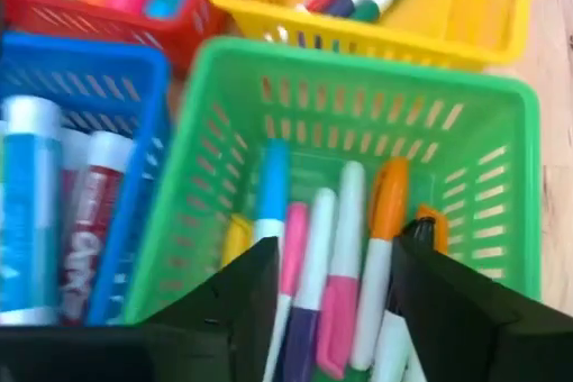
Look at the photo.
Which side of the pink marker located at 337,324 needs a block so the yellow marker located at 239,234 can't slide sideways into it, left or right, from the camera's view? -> left
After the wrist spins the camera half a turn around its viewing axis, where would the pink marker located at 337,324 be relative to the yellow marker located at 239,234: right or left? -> left
